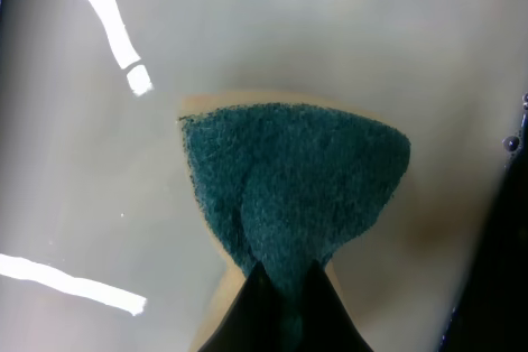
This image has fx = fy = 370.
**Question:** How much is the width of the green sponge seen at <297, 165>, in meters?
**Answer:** Just about 0.053 m.

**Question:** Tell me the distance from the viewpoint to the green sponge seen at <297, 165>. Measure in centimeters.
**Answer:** I'd say 9.8 cm.

